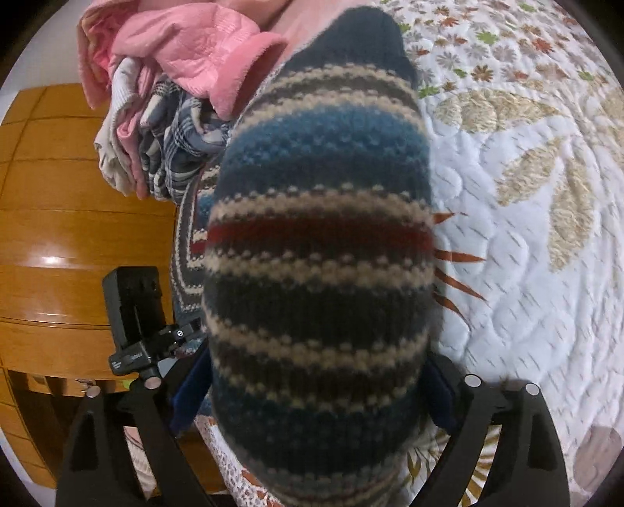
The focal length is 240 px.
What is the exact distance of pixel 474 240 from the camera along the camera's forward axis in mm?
79

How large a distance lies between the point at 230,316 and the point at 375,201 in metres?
0.058

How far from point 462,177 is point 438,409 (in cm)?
9.5

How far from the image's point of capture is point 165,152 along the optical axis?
1.145 feet

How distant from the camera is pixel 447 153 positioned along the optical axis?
0.086m

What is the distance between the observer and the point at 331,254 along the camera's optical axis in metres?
0.065

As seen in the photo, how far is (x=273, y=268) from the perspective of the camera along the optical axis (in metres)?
0.068

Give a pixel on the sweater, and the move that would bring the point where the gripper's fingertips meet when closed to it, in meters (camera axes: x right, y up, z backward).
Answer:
[320, 242], offset (0.001, 0.043, 0.063)

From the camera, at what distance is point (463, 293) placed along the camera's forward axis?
0.083 metres

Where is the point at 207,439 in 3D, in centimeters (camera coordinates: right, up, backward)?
(-26.2, -43.5, -44.1)

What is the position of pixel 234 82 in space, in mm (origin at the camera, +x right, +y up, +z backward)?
(-103, 245, -237)

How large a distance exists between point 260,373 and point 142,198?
2.681 ft

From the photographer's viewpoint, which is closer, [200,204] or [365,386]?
[365,386]

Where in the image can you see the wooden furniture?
(70,218)

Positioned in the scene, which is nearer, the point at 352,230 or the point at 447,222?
the point at 352,230

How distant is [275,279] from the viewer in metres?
0.068

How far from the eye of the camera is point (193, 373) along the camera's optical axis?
79mm

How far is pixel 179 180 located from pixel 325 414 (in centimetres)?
51.9

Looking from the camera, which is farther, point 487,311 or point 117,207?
point 117,207
